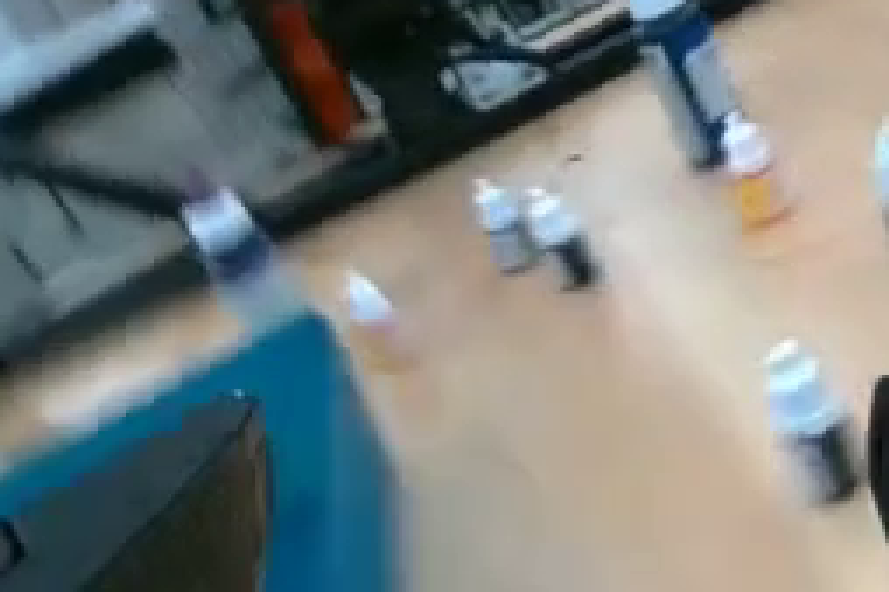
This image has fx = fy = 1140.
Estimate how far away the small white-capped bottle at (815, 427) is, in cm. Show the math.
Real size: about 4.9 cm
Edges: (775, 346), (850, 497)
Size in pixels = sqrt((850 - 775)^2 + (497 - 346)^2) = 169 px
Distance from the camera = focal length * real size / size in pixels = 1140 * 4.9 / 169 = 33.1 cm
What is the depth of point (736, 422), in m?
0.38
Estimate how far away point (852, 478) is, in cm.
32.4
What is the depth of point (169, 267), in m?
0.78
